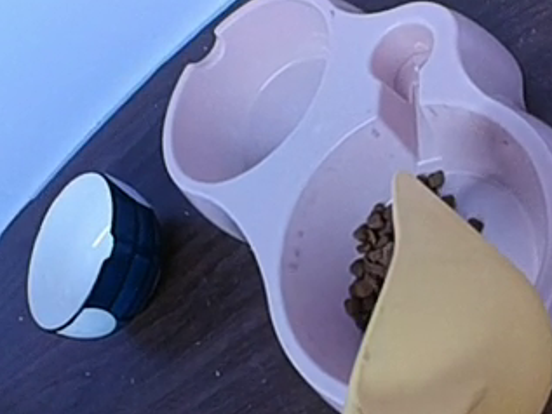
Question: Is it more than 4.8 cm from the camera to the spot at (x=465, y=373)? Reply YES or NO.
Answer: YES

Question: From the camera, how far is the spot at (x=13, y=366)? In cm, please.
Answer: Depth: 52.8 cm.

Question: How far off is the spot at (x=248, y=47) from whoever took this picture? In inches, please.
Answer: Looks like 15.0 in.

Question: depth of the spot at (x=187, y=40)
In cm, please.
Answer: Roughly 51.7 cm.

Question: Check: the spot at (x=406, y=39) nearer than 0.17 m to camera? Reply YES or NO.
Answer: NO

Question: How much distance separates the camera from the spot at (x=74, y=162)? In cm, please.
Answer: 57.2 cm, roughly.

